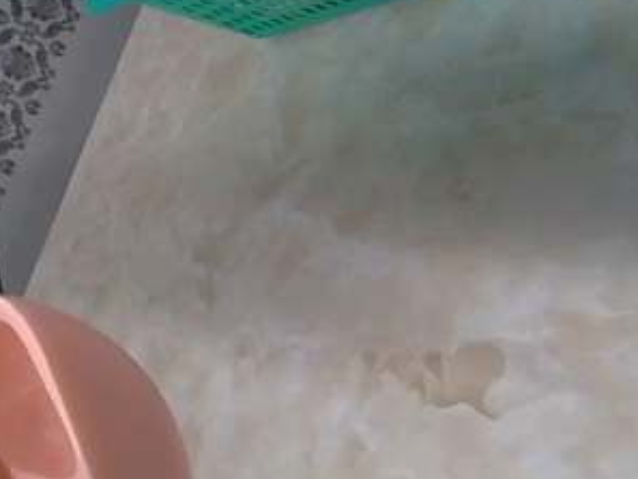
**Question:** Report the depth value at the lid at pixel (80,452).
A. 14.3 cm
B. 8.6 cm
C. 5.1 cm
D. 3.1 cm
**Answer:** B

**Question:** Can you measure the lid at pixel (80,452) to pixel (557,462)?
A. 41.6 cm
B. 10.7 cm
C. 21.0 cm
**Answer:** C

**Question:** How far into the scene is pixel (566,26), counting from the camera?
A. 34.0 cm
B. 15.7 cm
**Answer:** A

**Question:** Is it more than 75 cm from the camera to pixel (606,106)?
A. No
B. Yes
**Answer:** A

**Question:** Is pixel (334,237) nearer to the camera than pixel (557,462), or the other way round?
A. pixel (557,462)
B. pixel (334,237)
**Answer:** A

**Question:** depth from camera for pixel (553,67)
A. 33.7 cm
B. 48.6 cm
**Answer:** A

**Question:** Let me know the depth of pixel (224,467).
A. 39.9 cm
B. 20.1 cm
**Answer:** A

**Question:** Compute the norm of the vector from pixel (334,237) to pixel (566,26).
A. 30.0 cm
B. 13.9 cm
**Answer:** B

